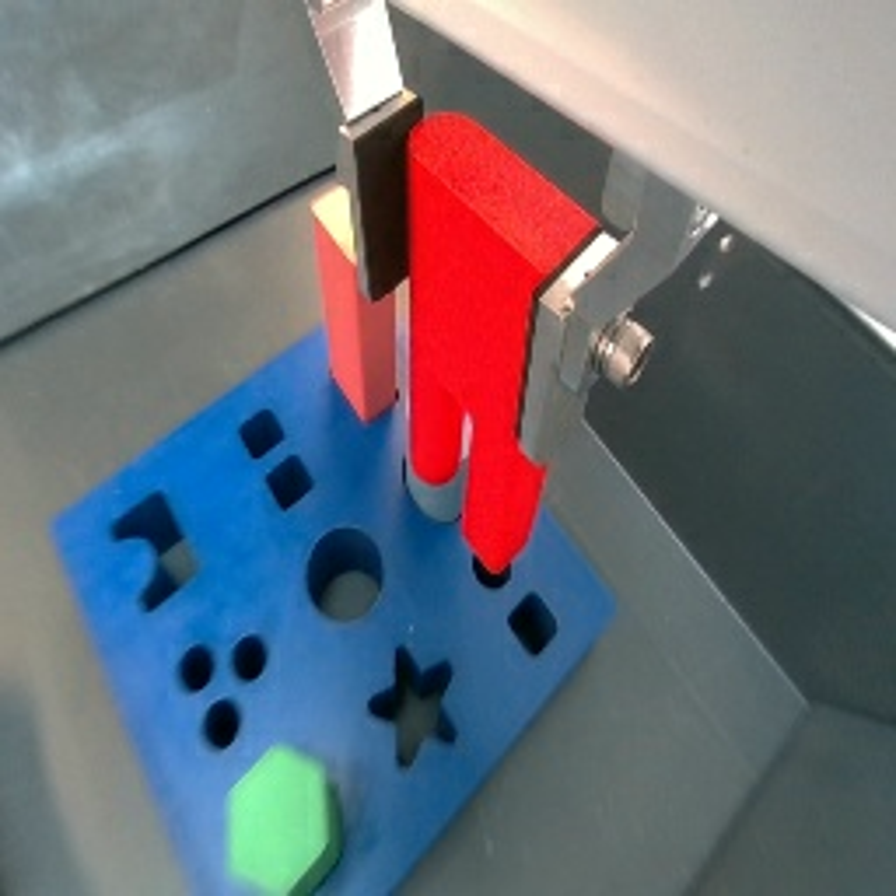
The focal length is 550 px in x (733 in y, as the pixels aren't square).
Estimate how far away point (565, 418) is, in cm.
12.8
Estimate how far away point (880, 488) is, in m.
0.279
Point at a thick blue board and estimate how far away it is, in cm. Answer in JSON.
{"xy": [204, 484], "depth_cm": 31.9}
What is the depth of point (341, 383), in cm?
34.8
